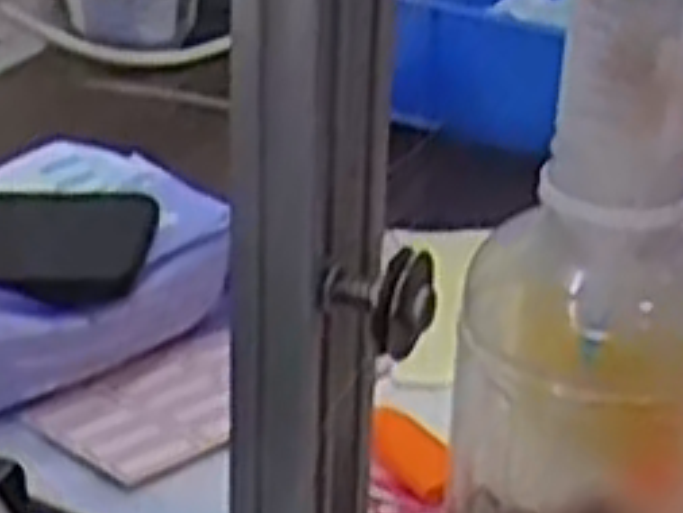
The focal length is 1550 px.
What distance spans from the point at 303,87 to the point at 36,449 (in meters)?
0.260

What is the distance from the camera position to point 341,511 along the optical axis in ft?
1.251

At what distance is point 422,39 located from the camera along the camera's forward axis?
2.506 ft

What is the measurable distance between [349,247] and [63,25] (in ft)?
1.843

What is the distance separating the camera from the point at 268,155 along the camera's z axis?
324mm

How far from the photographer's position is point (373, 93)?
13.39 inches

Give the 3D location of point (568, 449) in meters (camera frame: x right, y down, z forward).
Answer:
(0.064, 0.055, 0.434)

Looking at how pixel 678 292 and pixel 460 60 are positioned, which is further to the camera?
pixel 460 60

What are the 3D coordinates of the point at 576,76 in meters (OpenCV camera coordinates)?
(0.059, -0.045, 0.384)

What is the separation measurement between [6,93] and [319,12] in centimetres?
58.6

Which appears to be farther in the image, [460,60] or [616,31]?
[460,60]

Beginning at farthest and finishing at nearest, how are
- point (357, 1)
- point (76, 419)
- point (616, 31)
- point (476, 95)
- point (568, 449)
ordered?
point (476, 95) → point (76, 419) → point (568, 449) → point (616, 31) → point (357, 1)

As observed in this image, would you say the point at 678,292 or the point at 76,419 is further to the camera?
the point at 76,419

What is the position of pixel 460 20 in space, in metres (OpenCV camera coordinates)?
(0.058, -0.115, 0.755)

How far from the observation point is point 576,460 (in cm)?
43.6

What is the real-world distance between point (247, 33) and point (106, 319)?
24.9cm

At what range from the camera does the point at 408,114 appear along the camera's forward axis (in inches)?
30.70

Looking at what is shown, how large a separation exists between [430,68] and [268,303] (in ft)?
1.449

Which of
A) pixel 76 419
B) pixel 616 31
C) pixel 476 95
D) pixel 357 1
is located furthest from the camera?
pixel 476 95

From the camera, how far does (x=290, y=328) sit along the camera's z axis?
340mm

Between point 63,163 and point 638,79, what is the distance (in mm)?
338

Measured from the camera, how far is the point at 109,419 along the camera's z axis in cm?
56.8

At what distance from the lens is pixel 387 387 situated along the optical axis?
0.581m
